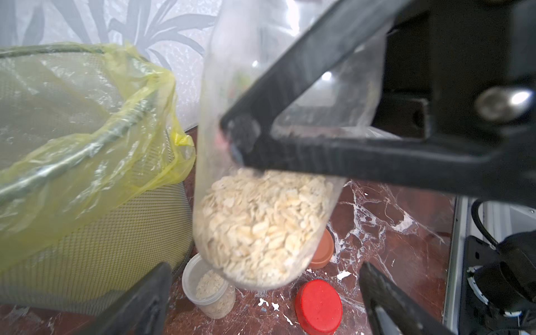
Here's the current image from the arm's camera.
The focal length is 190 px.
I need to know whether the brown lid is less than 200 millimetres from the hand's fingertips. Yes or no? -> no
